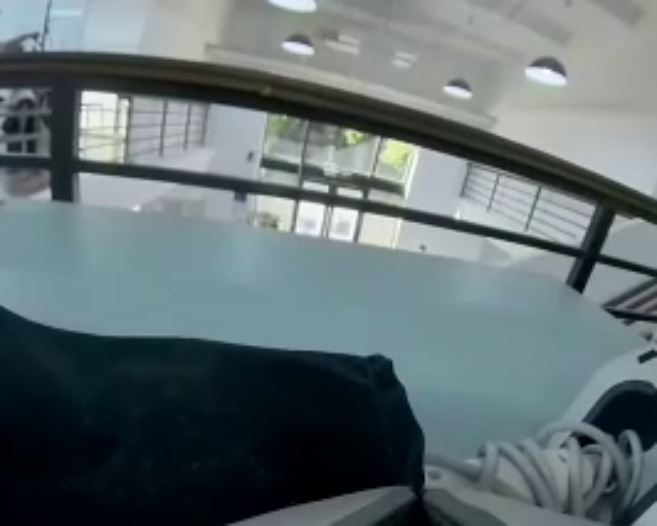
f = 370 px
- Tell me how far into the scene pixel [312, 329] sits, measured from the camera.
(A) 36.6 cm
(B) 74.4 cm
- A
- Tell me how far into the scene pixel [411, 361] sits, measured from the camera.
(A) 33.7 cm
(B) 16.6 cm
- A
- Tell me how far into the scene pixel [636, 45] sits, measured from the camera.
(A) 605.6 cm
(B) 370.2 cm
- B
